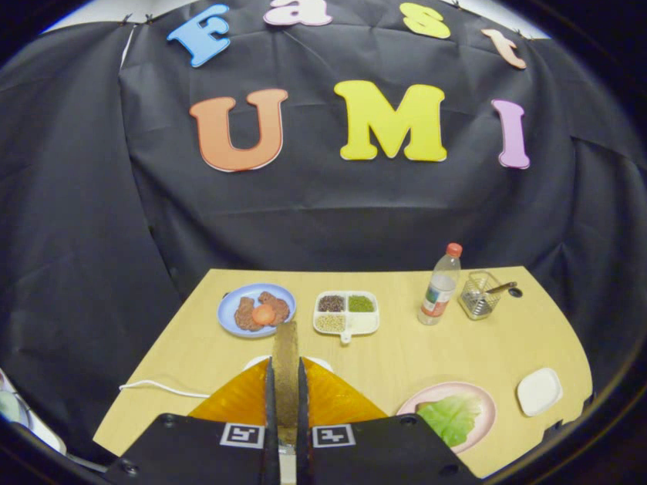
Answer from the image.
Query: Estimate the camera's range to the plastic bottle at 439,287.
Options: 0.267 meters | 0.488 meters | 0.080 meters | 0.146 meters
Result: 0.488 meters
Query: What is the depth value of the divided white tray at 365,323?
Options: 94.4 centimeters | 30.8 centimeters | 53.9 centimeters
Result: 53.9 centimeters
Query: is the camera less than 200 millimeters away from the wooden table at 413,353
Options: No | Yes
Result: No
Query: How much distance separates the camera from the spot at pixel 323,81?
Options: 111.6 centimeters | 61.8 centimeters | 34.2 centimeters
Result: 61.8 centimeters
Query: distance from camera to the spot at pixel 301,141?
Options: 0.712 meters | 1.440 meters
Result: 0.712 meters
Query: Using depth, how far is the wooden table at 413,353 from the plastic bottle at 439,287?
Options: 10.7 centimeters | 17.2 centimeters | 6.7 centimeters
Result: 17.2 centimeters
